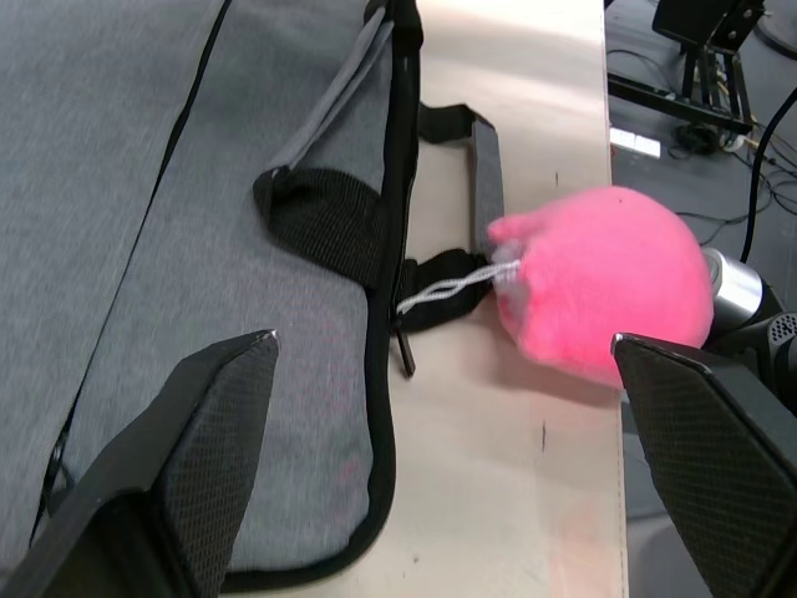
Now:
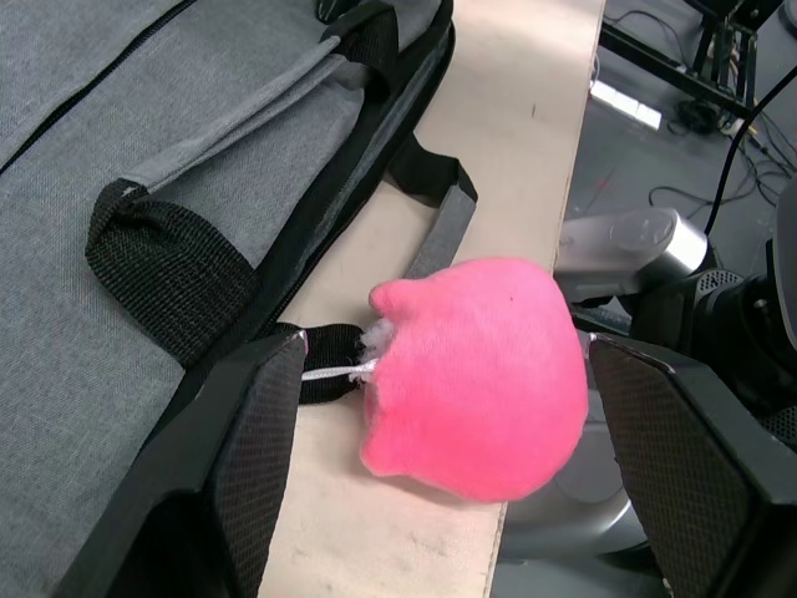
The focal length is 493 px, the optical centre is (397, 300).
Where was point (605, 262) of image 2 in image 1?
hidden
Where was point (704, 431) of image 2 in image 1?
on the gripper
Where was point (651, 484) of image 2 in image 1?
on the gripper
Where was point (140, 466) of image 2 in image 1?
on the gripper
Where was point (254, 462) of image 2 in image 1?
on the gripper
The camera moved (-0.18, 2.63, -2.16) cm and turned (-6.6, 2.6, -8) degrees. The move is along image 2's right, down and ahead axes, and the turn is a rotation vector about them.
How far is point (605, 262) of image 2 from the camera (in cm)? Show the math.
Match in image 1: hidden, so can't triangulate
Depth ≈ 47.1 cm
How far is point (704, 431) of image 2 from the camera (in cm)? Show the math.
Match in image 1: it moves with the camera, so can't triangulate
Depth ≈ 6.7 cm
